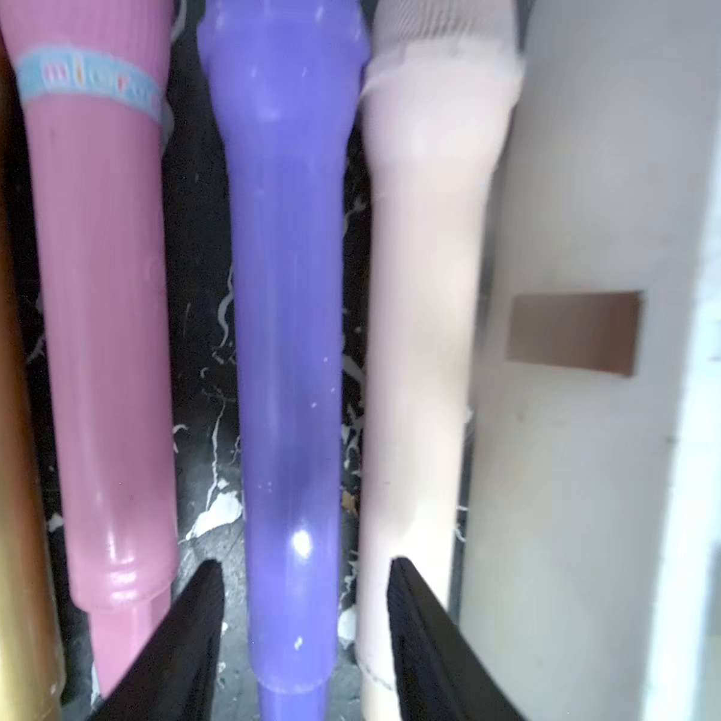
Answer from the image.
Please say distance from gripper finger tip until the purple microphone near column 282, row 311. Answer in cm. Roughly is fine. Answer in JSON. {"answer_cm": 6}
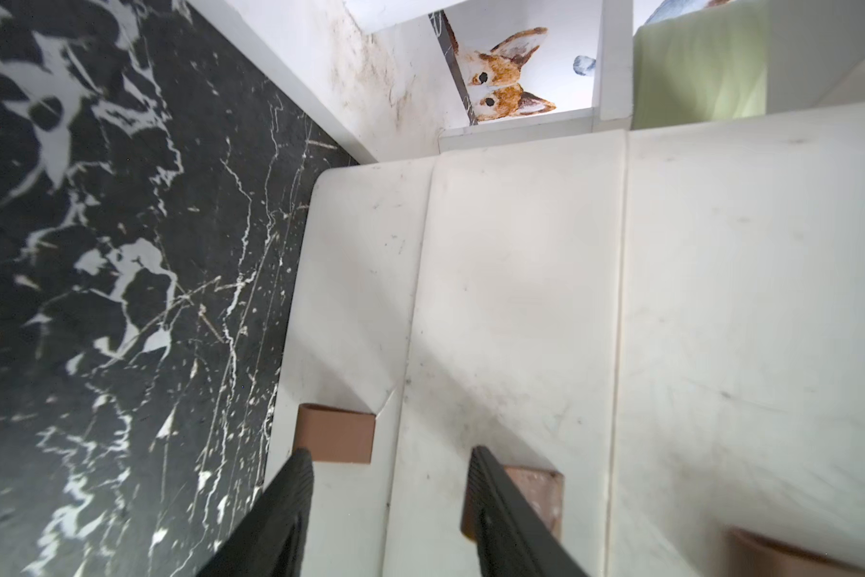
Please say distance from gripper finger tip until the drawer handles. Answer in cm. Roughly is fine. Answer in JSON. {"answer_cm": 5}
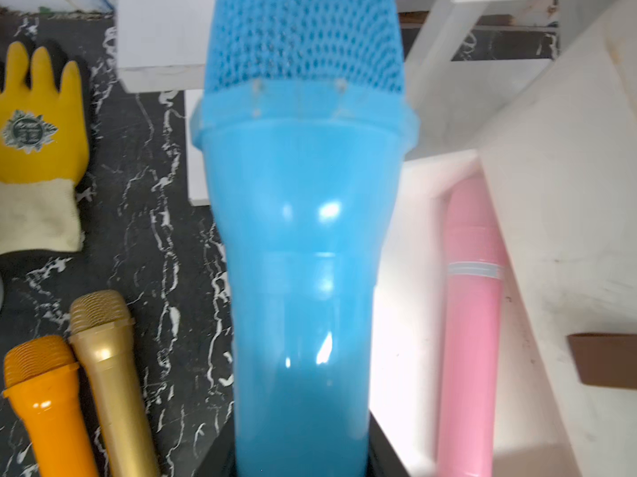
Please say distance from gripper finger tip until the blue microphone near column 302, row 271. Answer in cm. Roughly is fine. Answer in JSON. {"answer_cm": 6}
